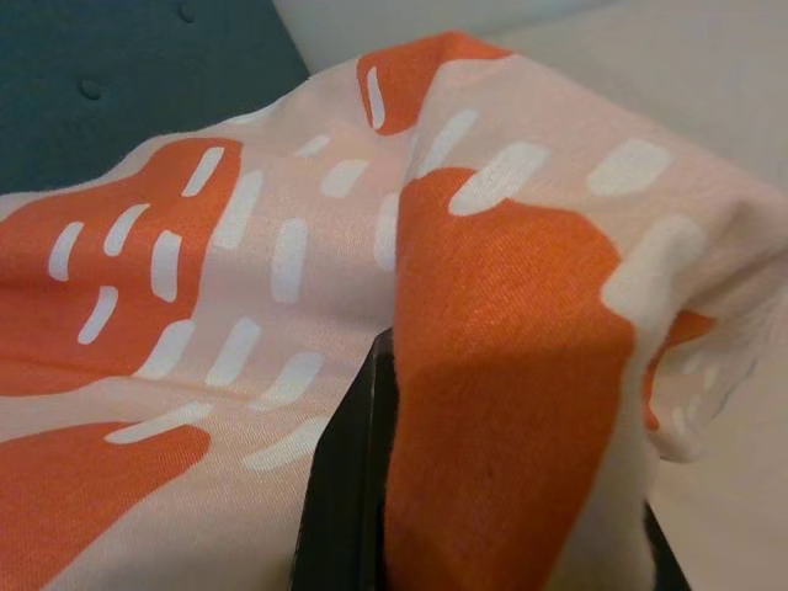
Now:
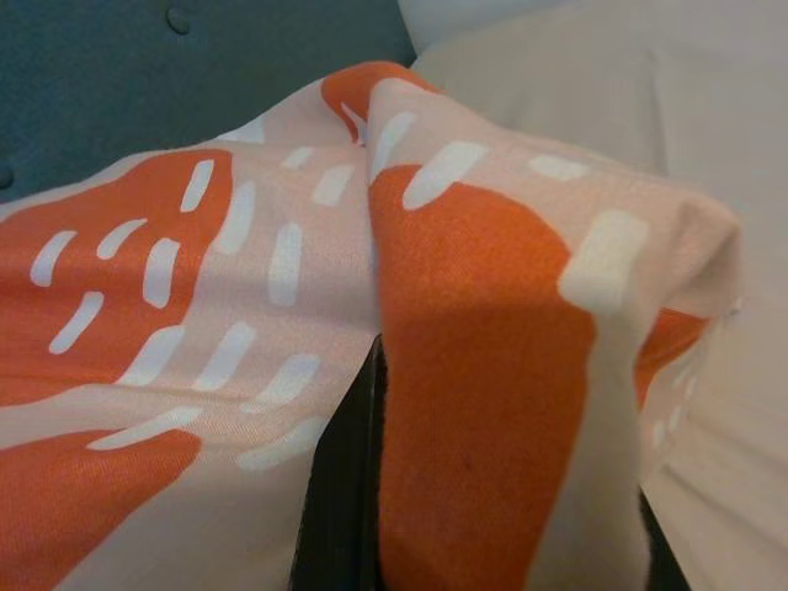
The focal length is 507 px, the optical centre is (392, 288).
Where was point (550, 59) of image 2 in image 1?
hidden
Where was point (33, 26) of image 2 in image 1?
out of view
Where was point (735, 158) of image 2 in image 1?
hidden
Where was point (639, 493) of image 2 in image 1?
on the gripper
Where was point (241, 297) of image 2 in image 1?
moved
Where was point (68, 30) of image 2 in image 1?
out of view
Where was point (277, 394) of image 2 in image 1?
moved
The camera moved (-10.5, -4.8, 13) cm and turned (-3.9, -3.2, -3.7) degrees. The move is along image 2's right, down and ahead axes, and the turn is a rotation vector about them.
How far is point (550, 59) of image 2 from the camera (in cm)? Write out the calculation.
Same point in image 1: hidden, so can't triangulate
Estimated depth ≈ 63.1 cm
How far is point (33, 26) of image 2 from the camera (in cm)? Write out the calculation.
Same point in image 1: out of view, so can't triangulate
Estimated depth ≈ 34.3 cm
